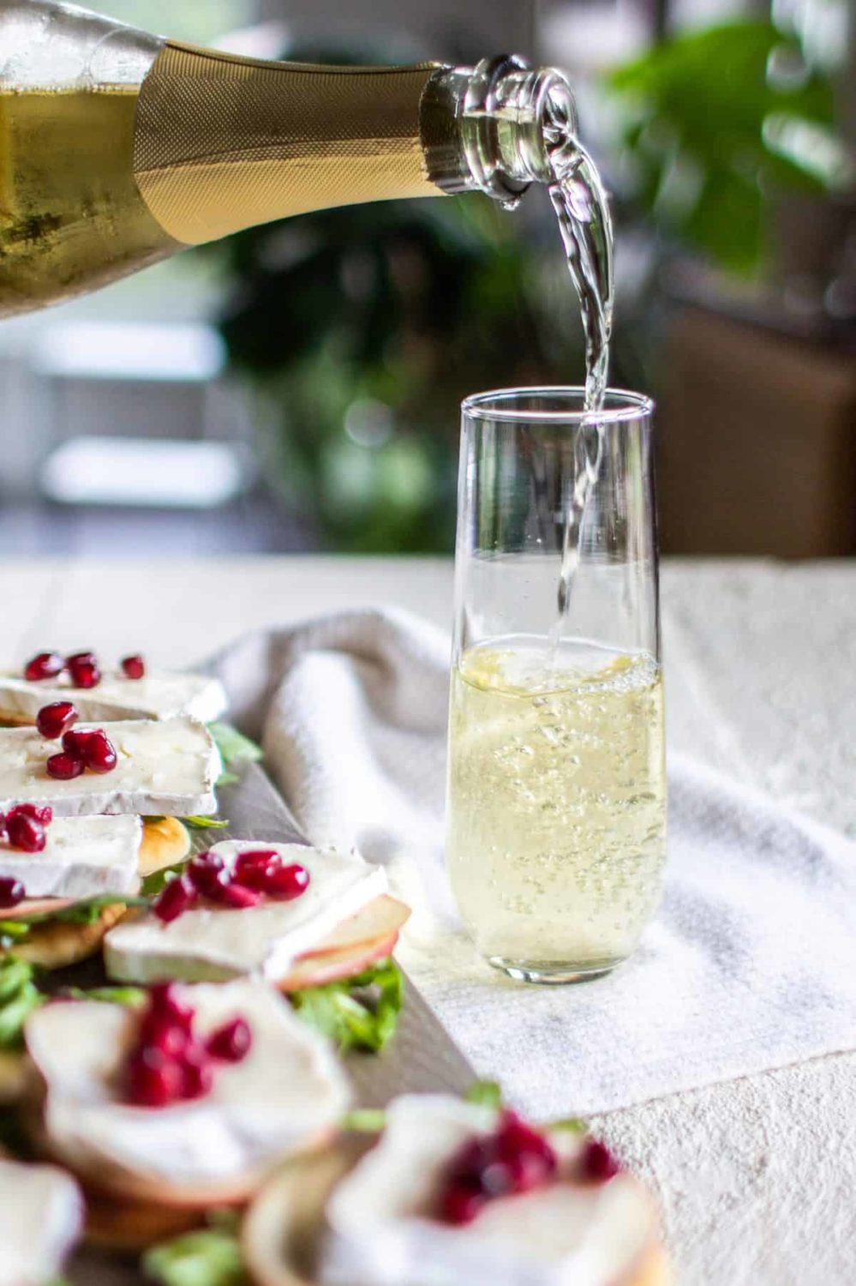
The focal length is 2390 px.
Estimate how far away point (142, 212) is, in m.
0.647
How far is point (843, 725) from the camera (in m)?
0.779
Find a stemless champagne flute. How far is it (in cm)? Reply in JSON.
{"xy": [555, 682], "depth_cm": 57.1}
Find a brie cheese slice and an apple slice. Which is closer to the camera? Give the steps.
Brie cheese slice: pixel (198, 1126), depth ≈ 44.1 cm
Apple slice: pixel (350, 946), depth ≈ 53.0 cm
Comparison: 44.1 < 53.0
Closer: brie cheese slice
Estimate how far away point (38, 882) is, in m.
0.537
